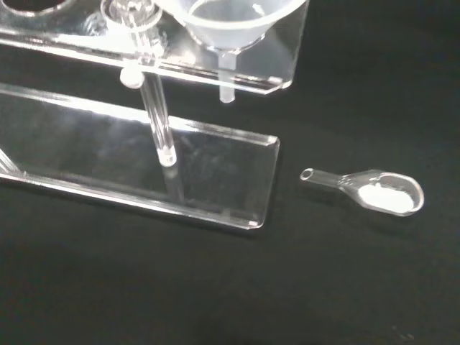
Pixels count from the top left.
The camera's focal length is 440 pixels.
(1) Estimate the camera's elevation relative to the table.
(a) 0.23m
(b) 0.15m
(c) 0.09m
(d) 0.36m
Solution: (d) 0.36m
